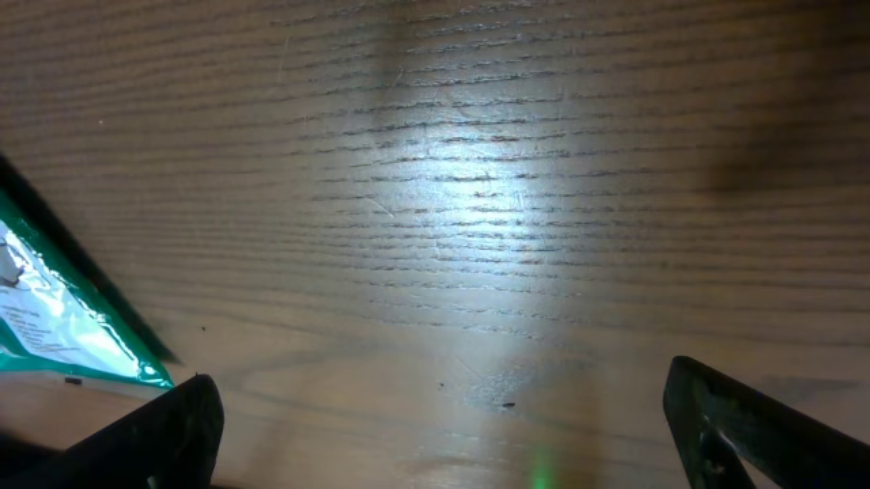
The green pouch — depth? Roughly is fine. approximately 20 centimeters
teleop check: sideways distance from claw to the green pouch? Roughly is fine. left 17 centimeters
